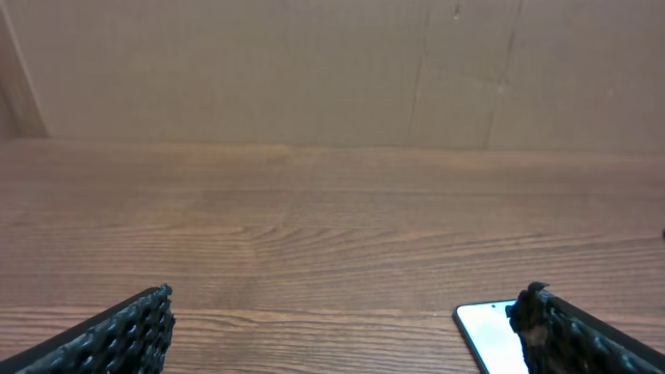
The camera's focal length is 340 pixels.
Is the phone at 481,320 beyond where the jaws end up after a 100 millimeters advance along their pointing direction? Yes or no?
Yes
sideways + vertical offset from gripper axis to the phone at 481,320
Go 13.0 centimeters right and 16.2 centimeters down.
